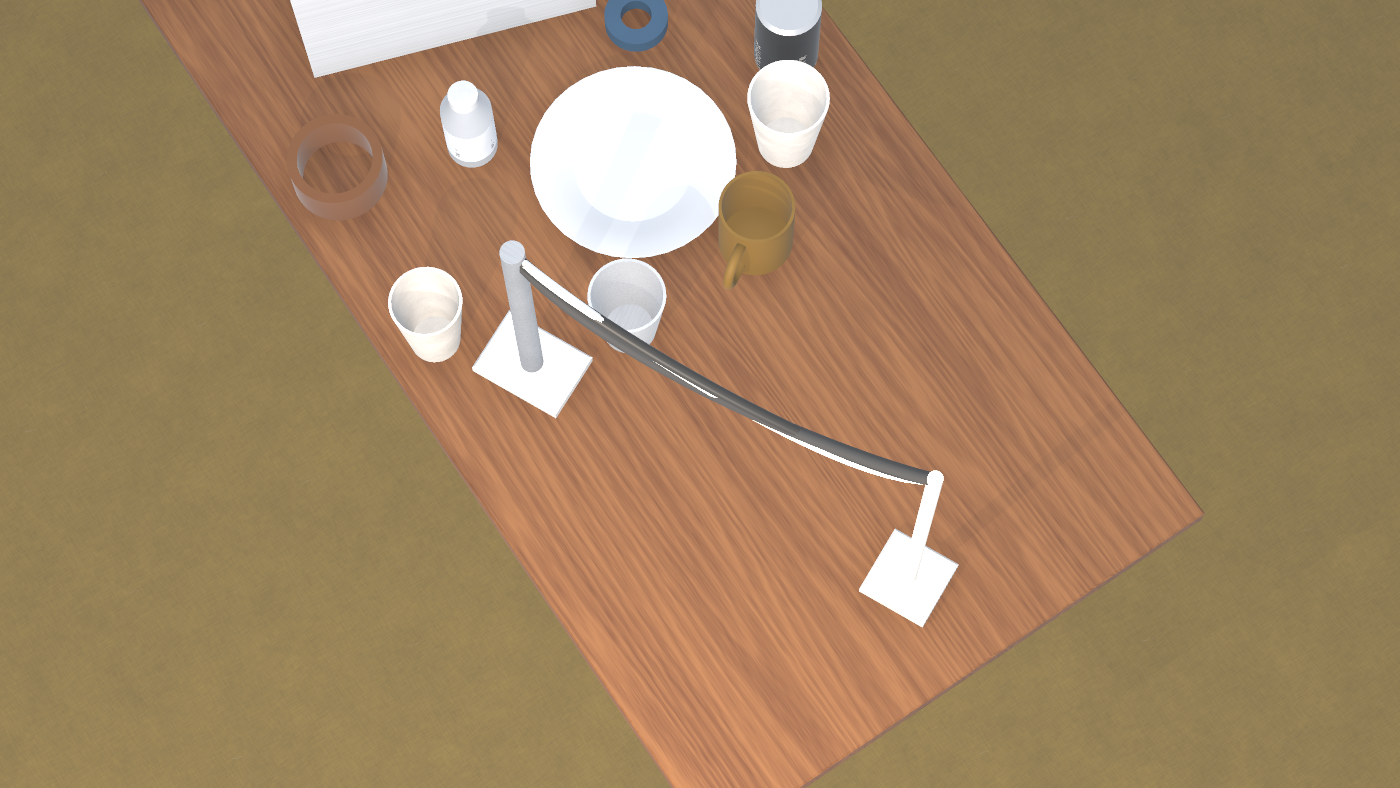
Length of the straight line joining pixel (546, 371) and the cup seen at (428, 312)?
About 0.13m.
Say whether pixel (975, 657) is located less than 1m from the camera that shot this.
No.
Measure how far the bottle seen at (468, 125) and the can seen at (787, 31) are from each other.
About 0.33m.
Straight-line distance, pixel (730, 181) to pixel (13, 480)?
About 1.35m.
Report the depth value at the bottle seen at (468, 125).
About 2.89m.
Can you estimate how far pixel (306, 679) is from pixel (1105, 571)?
About 1.26m.
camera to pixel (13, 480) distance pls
About 3.81m.
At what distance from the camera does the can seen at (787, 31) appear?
About 2.90m.
